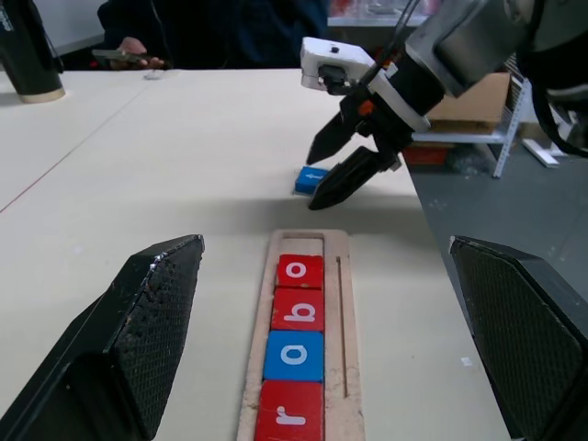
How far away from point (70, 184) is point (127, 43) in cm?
57.8

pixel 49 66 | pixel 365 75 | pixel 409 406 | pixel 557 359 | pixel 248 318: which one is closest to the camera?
pixel 557 359

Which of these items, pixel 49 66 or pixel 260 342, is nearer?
pixel 260 342

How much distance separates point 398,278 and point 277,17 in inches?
30.98

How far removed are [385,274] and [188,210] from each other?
7.12 inches

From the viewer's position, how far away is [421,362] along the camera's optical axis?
0.676 feet

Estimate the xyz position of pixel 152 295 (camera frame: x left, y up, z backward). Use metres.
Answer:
(0.027, -0.014, -0.071)

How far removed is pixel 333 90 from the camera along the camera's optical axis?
28.5 cm

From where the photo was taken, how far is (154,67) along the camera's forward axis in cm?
77.9

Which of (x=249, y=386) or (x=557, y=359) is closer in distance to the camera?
(x=557, y=359)

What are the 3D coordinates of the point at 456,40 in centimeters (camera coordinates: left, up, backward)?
(-10.9, 12.2, -23.8)

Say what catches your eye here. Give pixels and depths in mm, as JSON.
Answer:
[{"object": "tray", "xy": [344, 317], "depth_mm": 227}]

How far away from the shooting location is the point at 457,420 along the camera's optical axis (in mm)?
180

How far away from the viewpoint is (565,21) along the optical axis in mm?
214

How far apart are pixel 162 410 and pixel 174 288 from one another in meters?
0.025

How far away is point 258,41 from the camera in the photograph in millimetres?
857

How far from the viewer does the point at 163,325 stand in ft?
0.246

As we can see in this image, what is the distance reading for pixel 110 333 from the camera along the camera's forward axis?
5.9cm
